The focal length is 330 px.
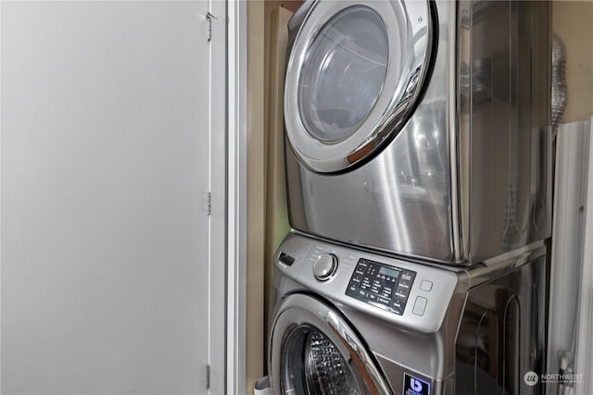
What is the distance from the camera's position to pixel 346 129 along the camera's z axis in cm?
104

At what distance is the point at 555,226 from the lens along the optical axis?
1176mm

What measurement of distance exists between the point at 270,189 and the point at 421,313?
94cm

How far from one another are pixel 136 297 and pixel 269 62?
115 cm

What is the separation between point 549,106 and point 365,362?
1.07m

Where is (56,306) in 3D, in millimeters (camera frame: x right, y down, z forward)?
(-746, 339, 1016)

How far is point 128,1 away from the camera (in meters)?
1.14

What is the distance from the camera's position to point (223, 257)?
1471mm

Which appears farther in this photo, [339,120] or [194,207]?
[194,207]

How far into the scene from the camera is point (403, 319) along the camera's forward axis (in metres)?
0.79

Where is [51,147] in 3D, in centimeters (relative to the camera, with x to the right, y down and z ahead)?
(-74, -15, 99)

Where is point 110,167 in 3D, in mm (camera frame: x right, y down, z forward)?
(-631, -101, 1111)

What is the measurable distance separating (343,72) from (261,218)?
0.73 meters

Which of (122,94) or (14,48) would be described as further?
(122,94)

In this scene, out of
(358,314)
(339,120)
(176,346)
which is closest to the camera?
(358,314)

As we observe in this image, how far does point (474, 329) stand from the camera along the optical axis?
820 millimetres

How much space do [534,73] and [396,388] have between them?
1028mm

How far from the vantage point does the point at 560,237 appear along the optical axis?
116 centimetres

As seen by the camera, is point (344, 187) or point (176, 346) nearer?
point (344, 187)

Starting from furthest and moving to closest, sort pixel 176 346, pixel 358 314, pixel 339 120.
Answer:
pixel 176 346 > pixel 339 120 > pixel 358 314

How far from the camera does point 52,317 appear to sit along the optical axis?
1.01m

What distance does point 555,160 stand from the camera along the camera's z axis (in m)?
1.18

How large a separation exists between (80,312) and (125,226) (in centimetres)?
30
